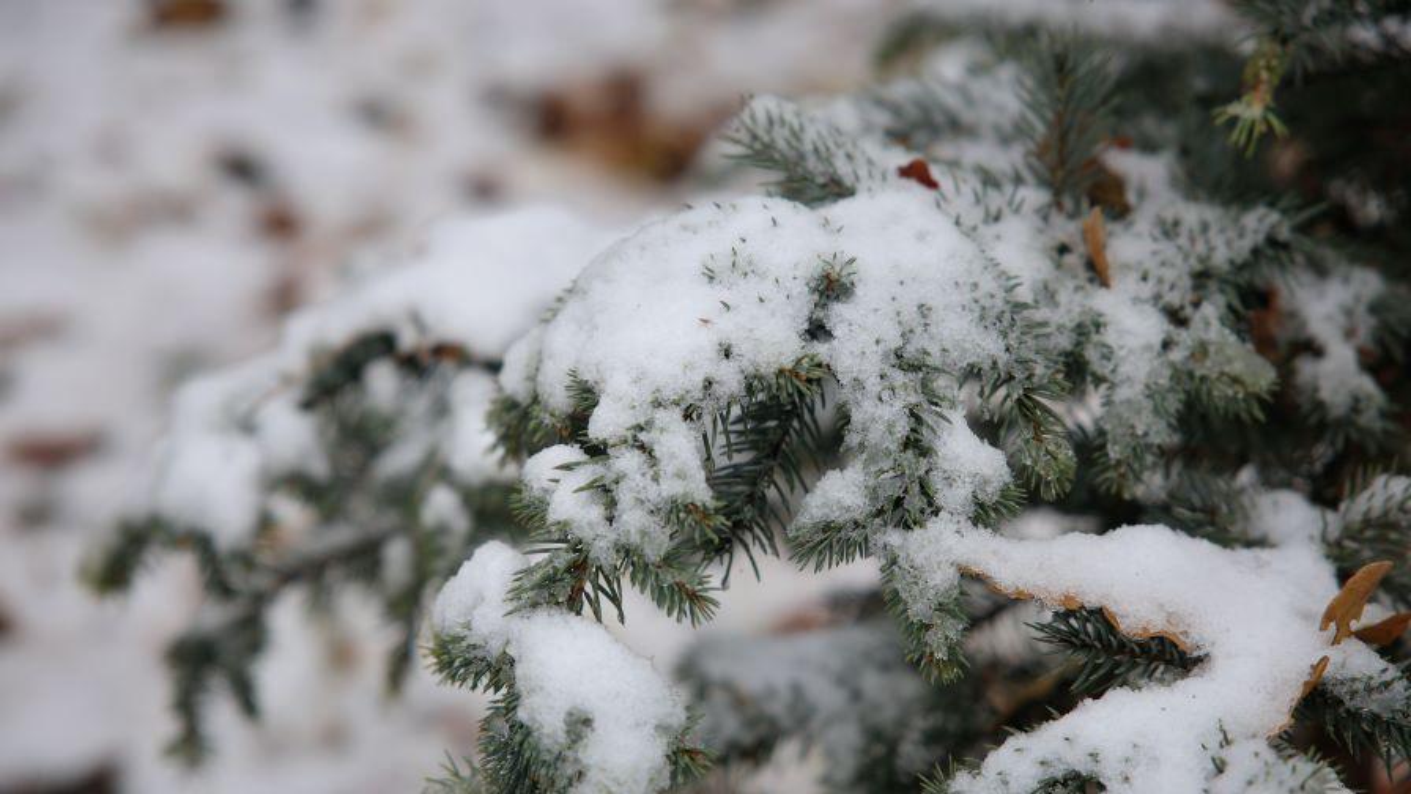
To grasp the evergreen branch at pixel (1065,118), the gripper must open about 0.032 metres.
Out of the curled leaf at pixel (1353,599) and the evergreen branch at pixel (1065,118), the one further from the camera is the evergreen branch.
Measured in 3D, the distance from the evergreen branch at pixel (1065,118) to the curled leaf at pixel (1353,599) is 0.188 metres.
